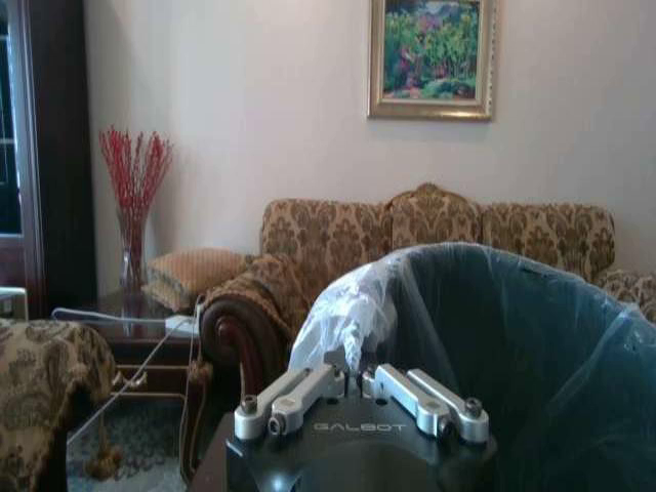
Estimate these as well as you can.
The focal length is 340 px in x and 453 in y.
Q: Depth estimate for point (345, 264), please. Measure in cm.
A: 188 cm
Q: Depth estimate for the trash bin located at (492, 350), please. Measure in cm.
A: 26 cm
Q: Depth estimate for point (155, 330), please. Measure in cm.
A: 148 cm
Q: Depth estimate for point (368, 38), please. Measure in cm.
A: 214 cm
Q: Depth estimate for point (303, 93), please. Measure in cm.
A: 218 cm
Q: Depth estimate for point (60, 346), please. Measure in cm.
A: 86 cm
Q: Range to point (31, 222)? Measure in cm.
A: 179 cm
